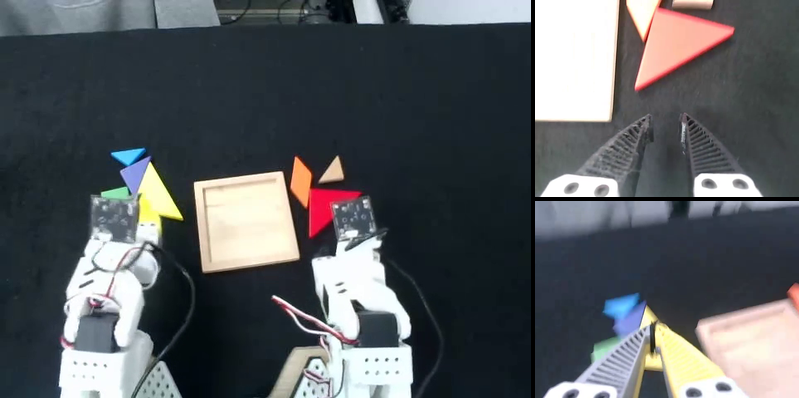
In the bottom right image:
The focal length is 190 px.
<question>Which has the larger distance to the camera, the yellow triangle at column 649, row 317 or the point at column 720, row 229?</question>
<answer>the point at column 720, row 229</answer>
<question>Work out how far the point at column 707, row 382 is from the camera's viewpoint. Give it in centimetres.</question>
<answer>7.6 centimetres</answer>
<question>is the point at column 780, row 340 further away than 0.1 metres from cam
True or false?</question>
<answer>true</answer>
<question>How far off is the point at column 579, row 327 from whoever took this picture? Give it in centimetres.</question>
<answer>22.8 centimetres</answer>
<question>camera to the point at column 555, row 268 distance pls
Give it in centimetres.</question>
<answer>31.2 centimetres</answer>
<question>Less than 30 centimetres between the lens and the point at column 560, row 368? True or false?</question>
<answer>true</answer>
